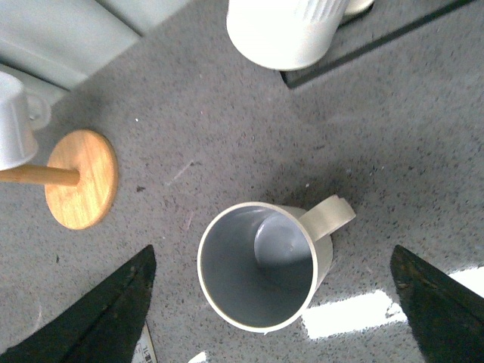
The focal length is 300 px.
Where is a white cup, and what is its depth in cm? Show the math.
Pixel: (19, 147)
Opposite edges: (18, 80), (18, 165)
Apparent span = 165 - 80 = 85 px
True span ≈ 7.9 cm
Distance from the camera = focal length × true span / apparent span = 300 × 7.9 / 85 = 27.9 cm
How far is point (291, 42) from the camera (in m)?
0.195
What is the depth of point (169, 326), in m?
0.329
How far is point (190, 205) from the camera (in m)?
0.330
